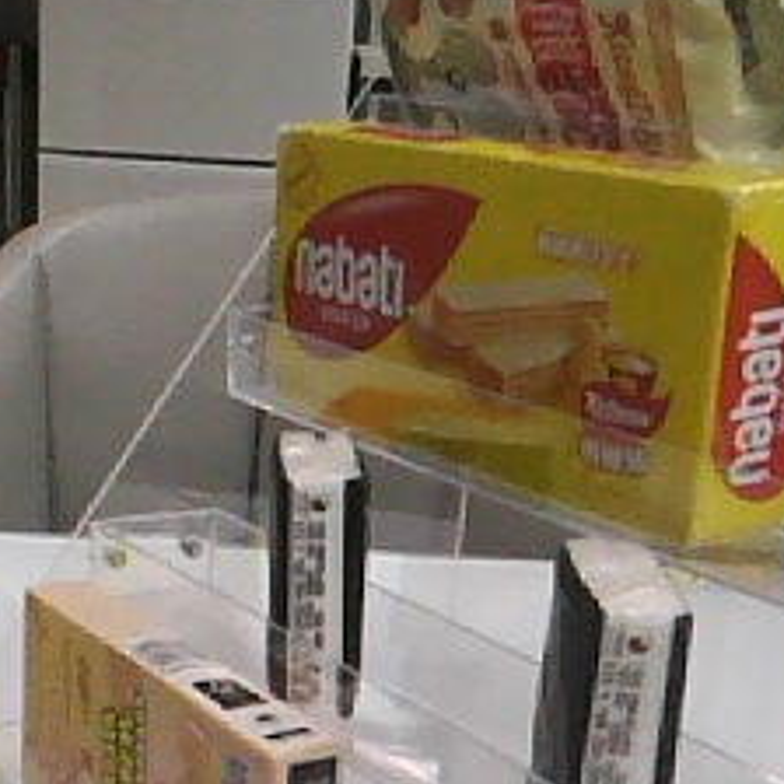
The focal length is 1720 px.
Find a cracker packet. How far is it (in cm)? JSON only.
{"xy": [610, 15], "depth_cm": 49.1}
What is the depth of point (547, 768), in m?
0.427
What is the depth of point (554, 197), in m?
0.463
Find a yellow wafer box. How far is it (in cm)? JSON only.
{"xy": [558, 320], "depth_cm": 47.0}
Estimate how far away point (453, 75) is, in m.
0.565
